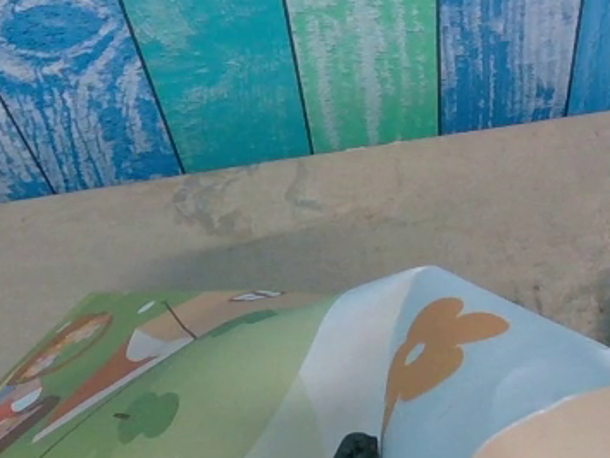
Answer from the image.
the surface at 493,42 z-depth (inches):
17.3
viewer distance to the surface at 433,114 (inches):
18.8
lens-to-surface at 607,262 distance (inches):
14.8
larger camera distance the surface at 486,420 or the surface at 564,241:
surface at 564,241
